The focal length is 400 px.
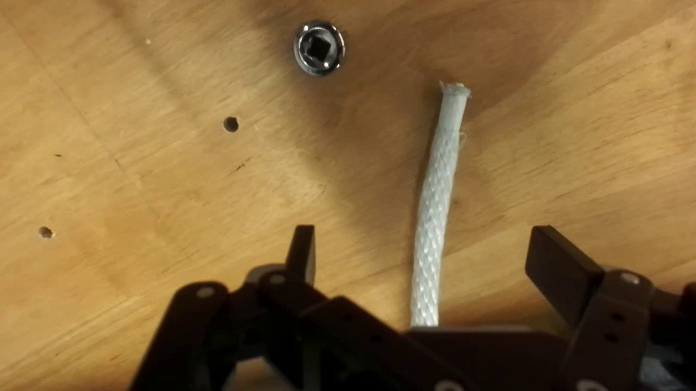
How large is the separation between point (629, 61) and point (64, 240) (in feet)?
1.267

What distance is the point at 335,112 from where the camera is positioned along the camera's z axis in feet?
0.812

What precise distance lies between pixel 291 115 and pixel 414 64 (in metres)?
0.081

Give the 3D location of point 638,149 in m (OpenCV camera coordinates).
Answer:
(0.178, -0.030, 0.245)

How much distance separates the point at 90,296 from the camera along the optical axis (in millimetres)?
303

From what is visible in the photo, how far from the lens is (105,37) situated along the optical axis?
238mm

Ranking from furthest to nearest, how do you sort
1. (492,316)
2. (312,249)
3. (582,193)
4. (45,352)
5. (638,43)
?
(45,352)
(492,316)
(582,193)
(638,43)
(312,249)

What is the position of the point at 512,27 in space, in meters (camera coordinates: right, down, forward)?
(0.092, -0.097, 0.226)

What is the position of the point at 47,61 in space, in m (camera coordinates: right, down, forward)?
(-0.185, -0.084, 0.244)

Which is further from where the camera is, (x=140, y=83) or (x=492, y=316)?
(x=492, y=316)

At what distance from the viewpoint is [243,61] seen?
0.239 meters

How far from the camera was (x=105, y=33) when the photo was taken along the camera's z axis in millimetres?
237

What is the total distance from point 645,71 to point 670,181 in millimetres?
73

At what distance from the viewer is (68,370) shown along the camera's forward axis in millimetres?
329

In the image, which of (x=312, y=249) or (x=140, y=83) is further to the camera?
(x=140, y=83)

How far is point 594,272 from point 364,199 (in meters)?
0.158

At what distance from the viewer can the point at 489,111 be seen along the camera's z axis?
24.2cm

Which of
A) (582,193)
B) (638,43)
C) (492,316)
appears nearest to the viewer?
(638,43)

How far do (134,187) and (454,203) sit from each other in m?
0.216

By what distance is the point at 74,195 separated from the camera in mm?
275

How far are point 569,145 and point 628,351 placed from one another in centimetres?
19.5

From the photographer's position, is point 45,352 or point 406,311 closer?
point 406,311

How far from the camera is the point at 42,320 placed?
313 mm
